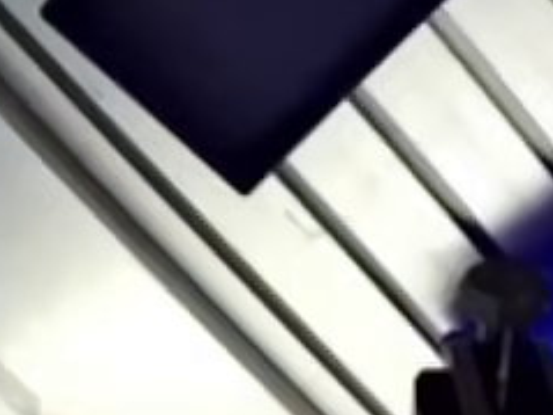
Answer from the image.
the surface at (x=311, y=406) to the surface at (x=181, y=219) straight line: 12.0 cm
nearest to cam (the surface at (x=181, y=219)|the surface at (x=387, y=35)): the surface at (x=387, y=35)
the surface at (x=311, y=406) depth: 46.0 cm
